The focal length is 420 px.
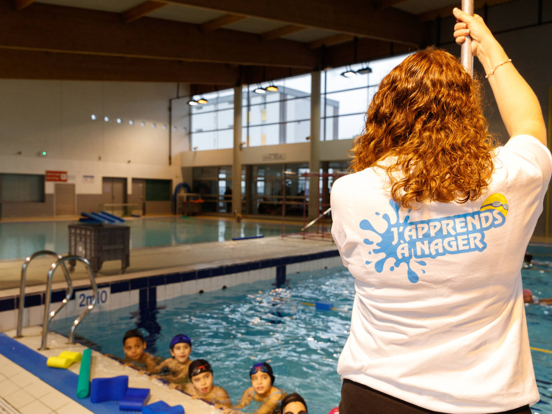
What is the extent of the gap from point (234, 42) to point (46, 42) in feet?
15.5

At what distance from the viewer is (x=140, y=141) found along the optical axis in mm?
20997

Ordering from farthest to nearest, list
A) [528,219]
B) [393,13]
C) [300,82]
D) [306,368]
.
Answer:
[300,82], [393,13], [306,368], [528,219]

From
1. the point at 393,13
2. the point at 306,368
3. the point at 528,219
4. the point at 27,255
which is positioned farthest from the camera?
the point at 393,13

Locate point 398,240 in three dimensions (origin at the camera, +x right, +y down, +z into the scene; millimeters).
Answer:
(233, 65, 798)

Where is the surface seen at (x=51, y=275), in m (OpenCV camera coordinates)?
(-1.63, 0.50, 3.04)

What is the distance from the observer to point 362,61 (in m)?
15.1

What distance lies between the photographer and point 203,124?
22288 mm

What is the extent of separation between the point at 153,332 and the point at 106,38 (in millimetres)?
6576

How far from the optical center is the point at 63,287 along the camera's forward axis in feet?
14.0

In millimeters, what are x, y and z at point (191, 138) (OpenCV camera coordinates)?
(-4650, -3766, 23071)

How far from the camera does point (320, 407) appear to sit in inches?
116

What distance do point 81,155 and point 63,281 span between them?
1583cm

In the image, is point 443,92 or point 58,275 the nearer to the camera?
point 443,92

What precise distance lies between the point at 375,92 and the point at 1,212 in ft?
63.7

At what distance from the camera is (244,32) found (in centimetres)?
1162

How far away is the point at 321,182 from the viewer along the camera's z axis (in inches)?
665

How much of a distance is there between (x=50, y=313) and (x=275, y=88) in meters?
11.4

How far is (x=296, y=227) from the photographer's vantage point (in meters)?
14.9

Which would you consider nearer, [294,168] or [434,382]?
[434,382]

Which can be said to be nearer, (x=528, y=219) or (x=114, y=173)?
(x=528, y=219)

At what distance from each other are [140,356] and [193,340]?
74cm

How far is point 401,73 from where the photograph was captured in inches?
33.7
